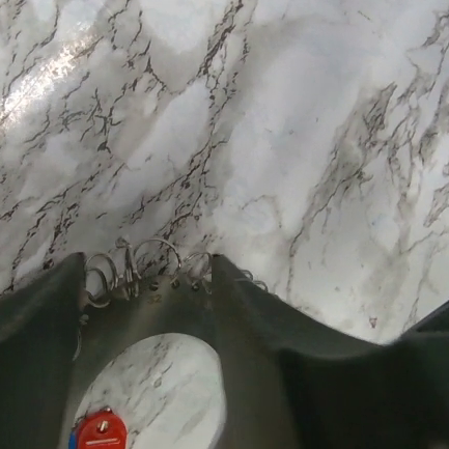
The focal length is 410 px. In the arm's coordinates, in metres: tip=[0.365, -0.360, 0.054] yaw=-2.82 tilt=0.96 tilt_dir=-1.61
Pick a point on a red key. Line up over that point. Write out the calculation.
Red key: pixel (101, 432)
Going straight down, the gripper lands at: (115, 254)
Error right in the picture ≈ -0.006 m
Error up in the picture ≈ -0.079 m
Picture right, in the arm's axes = (cos(yaw), sin(yaw)) = (cos(-2.82), sin(-2.82)) = (-0.949, -0.316)
Picture up, in the arm's axes = (-sin(yaw), cos(yaw)) = (0.316, -0.949)
Move = error right * picture right + error up * picture up = -0.006 * (-0.949, -0.316) + (-0.079) * (0.316, -0.949) = (-0.019, 0.077) m
Goal = tip + move = (0.365, -0.360) + (-0.019, 0.077) = (0.346, -0.283) m
Distance to move = sqrt((-0.019)^2 + 0.077^2) = 0.079 m
Already lined up (within 0.02 m)? 0.079 >= 0.02, so no
